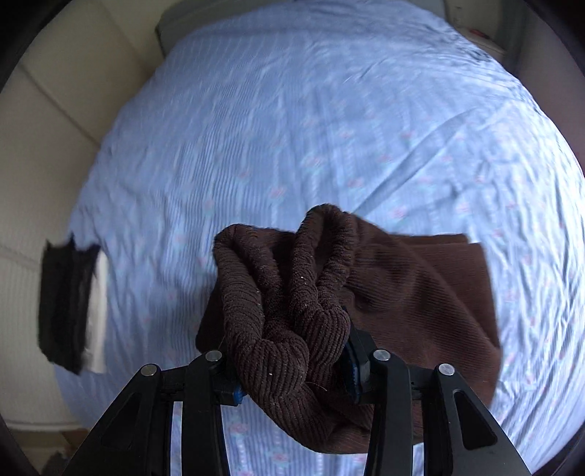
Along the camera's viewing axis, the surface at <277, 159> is 12.3 inches out.
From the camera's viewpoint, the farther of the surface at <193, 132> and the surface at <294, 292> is the surface at <193, 132>.
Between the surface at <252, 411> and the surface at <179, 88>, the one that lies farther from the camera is the surface at <179, 88>.
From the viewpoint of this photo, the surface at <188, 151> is 14.7 inches away.
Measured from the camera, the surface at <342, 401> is 3.3 inches away.
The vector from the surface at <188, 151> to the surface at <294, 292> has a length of 16.0 inches.
